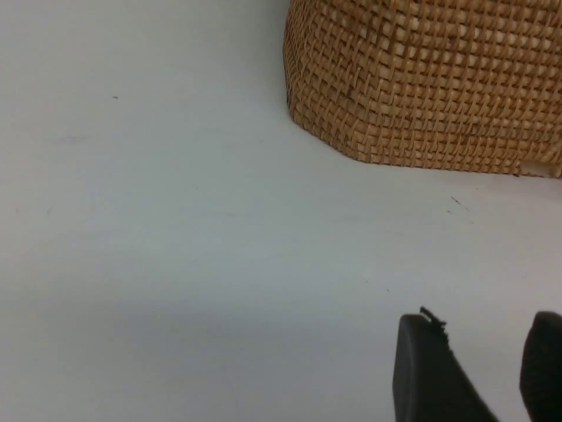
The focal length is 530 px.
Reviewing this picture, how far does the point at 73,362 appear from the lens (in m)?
0.210

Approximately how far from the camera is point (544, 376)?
11.0 centimetres

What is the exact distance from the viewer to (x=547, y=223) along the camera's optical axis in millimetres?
329

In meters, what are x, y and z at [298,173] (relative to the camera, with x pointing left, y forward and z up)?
(-0.010, 0.318, 0.023)

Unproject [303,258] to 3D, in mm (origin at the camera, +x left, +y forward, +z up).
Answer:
(-12, 271, -24)

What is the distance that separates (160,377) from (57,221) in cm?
9.8

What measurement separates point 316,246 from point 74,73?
199 mm

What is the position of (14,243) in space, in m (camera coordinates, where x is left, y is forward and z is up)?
(0.123, 0.244, -0.015)

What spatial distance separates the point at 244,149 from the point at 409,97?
101 millimetres

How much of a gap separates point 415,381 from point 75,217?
0.705 ft

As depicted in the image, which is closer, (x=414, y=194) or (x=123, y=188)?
(x=123, y=188)

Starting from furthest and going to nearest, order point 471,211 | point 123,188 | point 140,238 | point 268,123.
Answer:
point 268,123 > point 471,211 > point 123,188 > point 140,238

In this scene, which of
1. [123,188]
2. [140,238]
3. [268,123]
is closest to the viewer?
[140,238]

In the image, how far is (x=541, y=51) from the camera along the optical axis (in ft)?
0.954

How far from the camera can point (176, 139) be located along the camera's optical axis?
31.9 centimetres

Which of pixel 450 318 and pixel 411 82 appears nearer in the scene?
pixel 450 318

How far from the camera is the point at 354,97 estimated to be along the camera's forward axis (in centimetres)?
31.0

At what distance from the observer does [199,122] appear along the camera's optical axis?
0.335 m

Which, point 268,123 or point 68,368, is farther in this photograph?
point 268,123

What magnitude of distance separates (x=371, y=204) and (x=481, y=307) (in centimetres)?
8.2

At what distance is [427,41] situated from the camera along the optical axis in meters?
0.281

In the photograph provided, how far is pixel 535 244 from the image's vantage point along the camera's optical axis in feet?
1.027

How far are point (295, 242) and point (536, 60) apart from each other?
16.6cm
